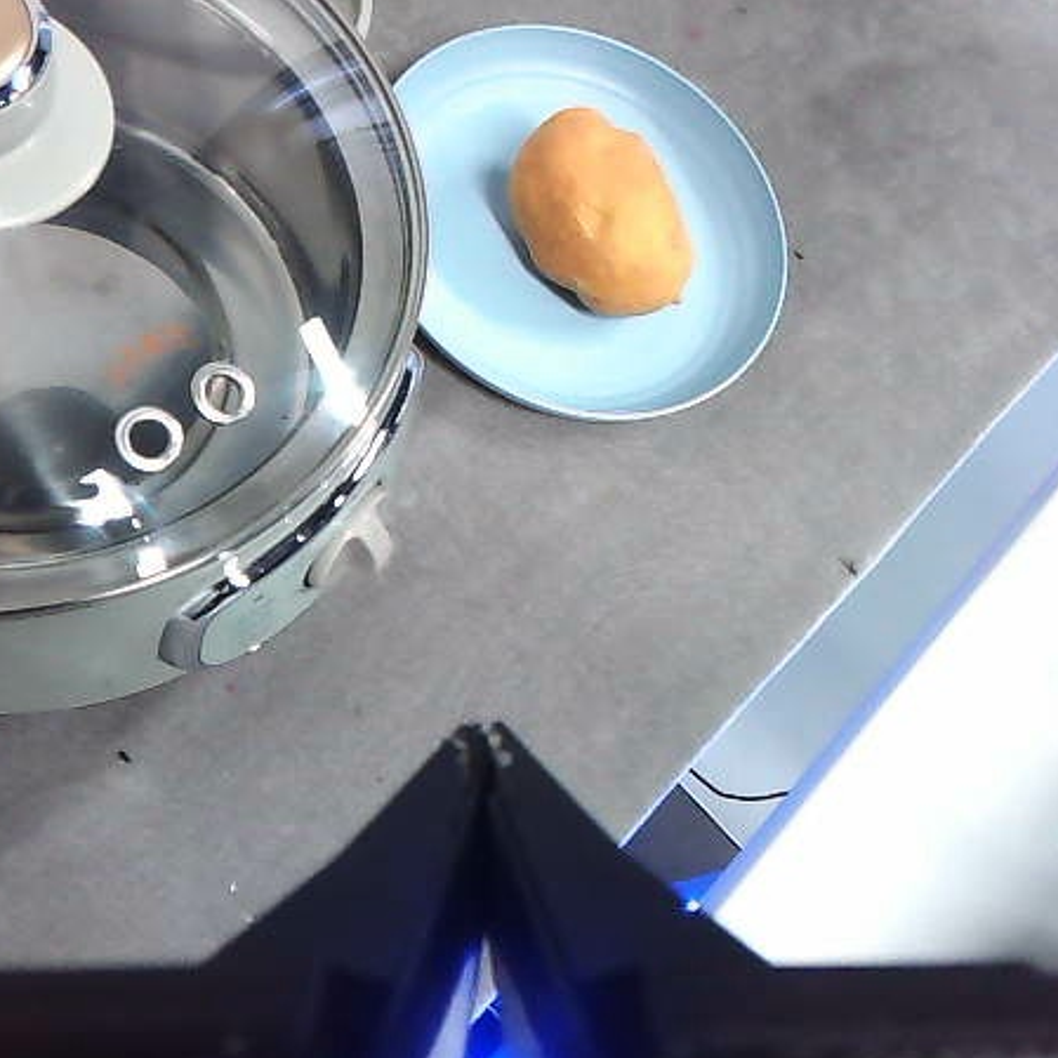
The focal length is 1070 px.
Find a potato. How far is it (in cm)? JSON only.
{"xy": [599, 208], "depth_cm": 45.1}
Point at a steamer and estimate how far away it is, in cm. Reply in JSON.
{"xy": [67, 639], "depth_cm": 28.3}
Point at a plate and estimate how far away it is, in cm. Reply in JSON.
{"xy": [724, 331], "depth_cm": 49.9}
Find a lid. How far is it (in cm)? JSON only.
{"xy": [67, 331], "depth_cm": 39.1}
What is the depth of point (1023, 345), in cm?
55.2
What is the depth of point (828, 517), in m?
0.49
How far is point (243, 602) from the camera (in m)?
0.31
